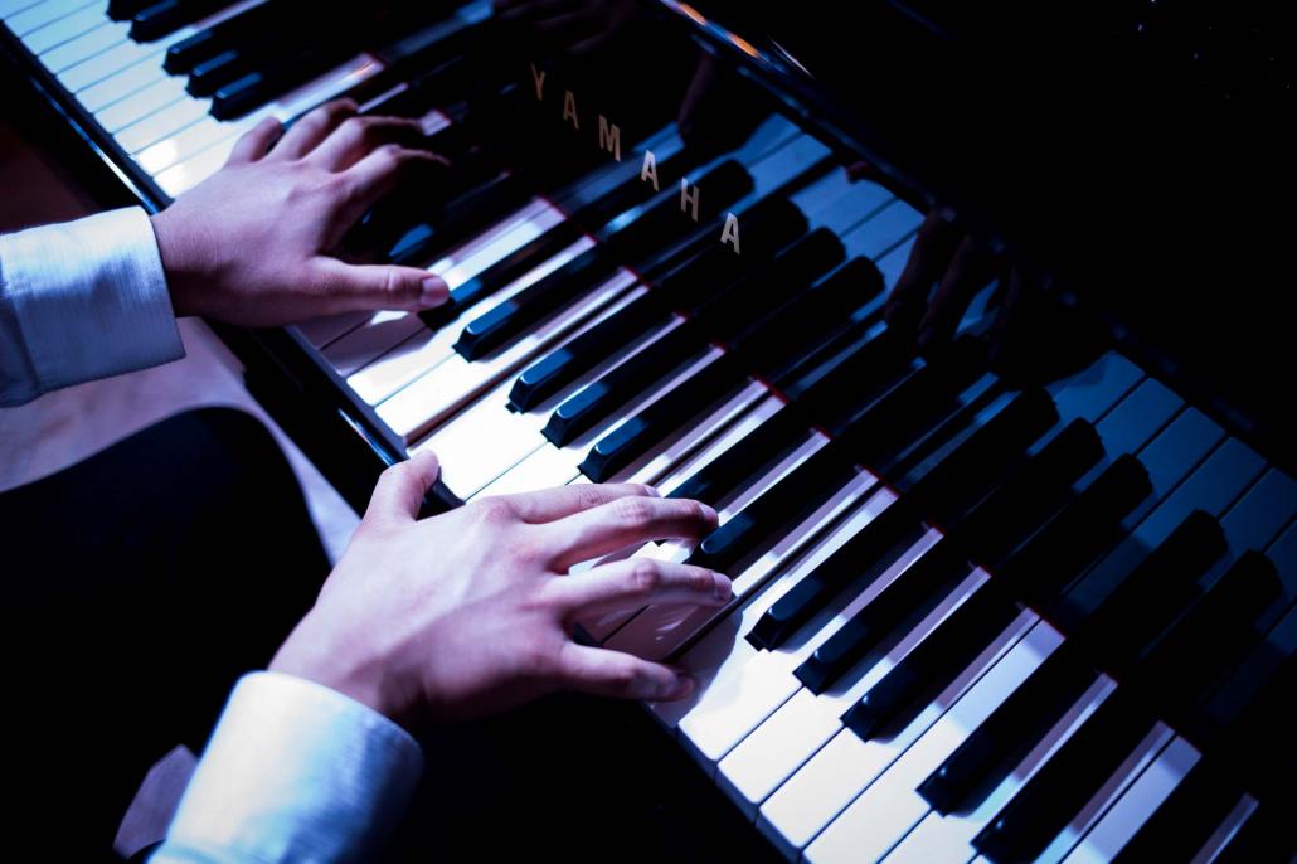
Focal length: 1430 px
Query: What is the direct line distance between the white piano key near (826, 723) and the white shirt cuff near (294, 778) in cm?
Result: Best guess: 20.5 cm.
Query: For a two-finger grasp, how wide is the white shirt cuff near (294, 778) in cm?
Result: Close to 9.5 cm.
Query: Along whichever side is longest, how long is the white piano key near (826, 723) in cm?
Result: I make the white piano key near (826, 723) about 13.7 cm.
